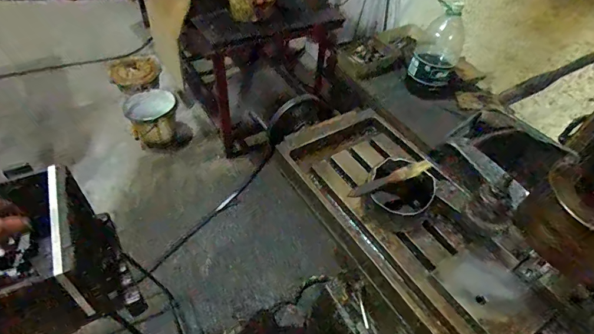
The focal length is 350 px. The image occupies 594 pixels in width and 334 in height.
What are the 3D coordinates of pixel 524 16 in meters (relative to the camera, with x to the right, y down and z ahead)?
(1.016, -0.670, 1.611)

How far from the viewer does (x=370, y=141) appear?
734 millimetres

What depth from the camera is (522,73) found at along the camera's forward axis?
62.00 inches

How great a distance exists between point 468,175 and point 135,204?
168.5 cm

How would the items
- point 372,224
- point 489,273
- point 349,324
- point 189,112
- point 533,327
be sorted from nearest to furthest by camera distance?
1. point 533,327
2. point 489,273
3. point 372,224
4. point 349,324
5. point 189,112

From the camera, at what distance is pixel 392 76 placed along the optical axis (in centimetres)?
162.9

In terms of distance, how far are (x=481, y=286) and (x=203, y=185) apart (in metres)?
1.488

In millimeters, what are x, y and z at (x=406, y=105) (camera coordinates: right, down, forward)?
(494, -278, 1609)

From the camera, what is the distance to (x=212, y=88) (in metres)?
1.799

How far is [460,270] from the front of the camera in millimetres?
500

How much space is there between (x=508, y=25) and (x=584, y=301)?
5.311 ft

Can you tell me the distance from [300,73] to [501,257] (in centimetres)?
159.4

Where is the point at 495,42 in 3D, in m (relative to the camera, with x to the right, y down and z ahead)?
(0.967, -0.607, 1.751)

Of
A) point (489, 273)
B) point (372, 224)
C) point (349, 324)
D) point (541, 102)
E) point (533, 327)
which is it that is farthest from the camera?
point (541, 102)

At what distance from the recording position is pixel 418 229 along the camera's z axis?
56.4 centimetres

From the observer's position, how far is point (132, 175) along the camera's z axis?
5.870ft

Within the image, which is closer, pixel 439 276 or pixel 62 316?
pixel 439 276

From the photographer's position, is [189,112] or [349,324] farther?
[189,112]

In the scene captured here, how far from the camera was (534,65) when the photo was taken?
1.543 m

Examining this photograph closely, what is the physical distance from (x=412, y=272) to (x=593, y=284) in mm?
212

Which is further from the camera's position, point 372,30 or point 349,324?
point 372,30

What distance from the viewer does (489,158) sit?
0.702m

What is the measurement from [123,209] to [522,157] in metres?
1.732
